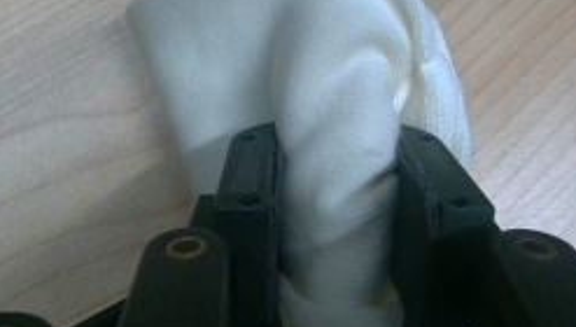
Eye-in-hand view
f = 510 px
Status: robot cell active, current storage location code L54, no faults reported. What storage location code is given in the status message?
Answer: L54
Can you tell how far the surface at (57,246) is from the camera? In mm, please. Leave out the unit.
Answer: 114
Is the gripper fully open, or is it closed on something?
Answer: The gripper is closed on an item held between its fingers.
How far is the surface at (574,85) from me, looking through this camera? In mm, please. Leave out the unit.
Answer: 135
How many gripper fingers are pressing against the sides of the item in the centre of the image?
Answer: Two gripper fingers are pressing against its sides.
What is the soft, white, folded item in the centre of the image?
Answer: It appears to be a piece of white fabric, such as a cloth or a garment.
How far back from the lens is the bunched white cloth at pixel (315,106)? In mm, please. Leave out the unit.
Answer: 93
